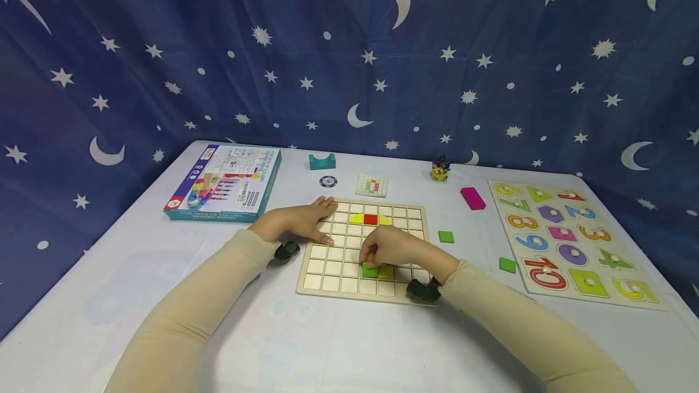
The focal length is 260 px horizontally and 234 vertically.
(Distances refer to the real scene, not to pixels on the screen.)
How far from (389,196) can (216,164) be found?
14.94 inches

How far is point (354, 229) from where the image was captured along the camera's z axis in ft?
1.630

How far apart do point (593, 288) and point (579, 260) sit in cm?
5.8

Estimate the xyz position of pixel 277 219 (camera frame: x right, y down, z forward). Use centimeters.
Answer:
(-11.0, 3.8, 39.9)

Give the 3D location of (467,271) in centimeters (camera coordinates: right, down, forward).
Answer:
(14.6, 10.1, 32.2)

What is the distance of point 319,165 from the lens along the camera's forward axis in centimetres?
61.8

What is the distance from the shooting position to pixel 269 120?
59.9 centimetres

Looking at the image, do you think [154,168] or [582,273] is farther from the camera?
[154,168]

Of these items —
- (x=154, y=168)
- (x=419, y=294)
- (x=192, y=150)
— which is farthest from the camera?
(x=192, y=150)

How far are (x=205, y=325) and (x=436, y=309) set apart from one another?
31.7 centimetres

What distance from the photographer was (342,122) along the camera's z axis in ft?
1.971

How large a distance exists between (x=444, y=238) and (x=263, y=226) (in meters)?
0.331

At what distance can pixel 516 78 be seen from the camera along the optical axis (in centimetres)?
51.0

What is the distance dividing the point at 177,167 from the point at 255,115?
0.219 m

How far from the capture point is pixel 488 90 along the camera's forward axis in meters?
0.538

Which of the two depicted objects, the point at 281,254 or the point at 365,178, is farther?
the point at 365,178

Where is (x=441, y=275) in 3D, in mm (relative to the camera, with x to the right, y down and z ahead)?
(117, 111, 332)

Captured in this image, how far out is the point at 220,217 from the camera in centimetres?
47.7

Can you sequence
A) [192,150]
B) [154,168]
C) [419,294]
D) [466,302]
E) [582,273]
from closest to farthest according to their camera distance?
[466,302] → [419,294] → [582,273] → [154,168] → [192,150]

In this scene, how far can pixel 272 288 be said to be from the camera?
407 mm

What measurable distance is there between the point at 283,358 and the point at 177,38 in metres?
0.613

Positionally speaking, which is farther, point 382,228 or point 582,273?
point 582,273

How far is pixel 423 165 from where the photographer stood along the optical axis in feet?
2.168
